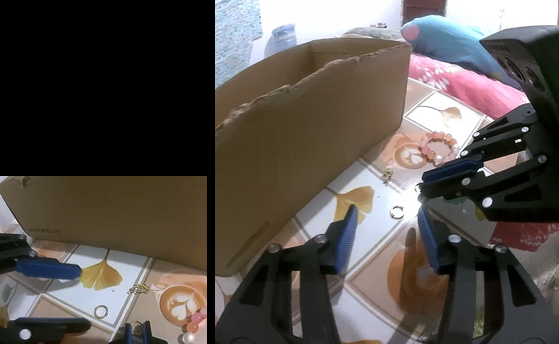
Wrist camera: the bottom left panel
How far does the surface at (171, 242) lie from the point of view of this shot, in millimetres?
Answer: Estimated at 133 millimetres.
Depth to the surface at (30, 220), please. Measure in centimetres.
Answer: I'd estimate 21 centimetres.
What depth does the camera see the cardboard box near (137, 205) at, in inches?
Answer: Around 5 inches.
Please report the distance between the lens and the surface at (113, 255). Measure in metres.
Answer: The surface at (113, 255) sits about 0.18 metres away.
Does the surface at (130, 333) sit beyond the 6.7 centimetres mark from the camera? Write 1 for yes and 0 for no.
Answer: 1
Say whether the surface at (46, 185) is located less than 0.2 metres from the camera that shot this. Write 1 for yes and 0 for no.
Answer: 1
